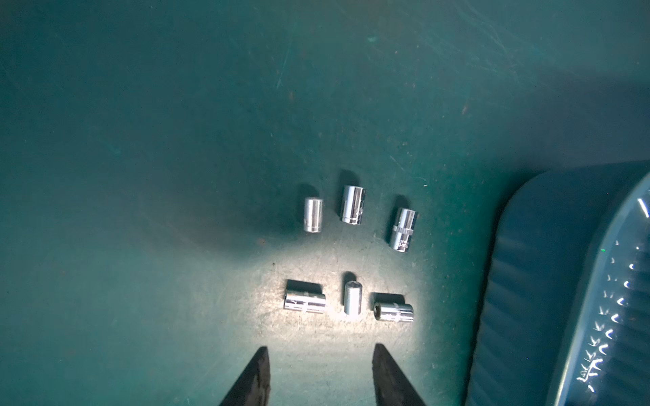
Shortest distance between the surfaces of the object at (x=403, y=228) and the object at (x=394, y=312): 1.4 in
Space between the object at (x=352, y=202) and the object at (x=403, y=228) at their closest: 0.9 in
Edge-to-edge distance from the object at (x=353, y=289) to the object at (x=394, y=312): 0.5 in
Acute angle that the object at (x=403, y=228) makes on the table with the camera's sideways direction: 75 degrees
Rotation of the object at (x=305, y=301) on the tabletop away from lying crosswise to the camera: 11 degrees
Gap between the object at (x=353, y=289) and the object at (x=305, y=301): 0.5 in
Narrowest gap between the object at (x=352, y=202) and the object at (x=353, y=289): 1.5 in
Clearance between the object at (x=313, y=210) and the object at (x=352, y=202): 0.5 in
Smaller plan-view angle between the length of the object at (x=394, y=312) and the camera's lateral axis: 7 degrees
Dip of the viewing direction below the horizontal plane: 76 degrees
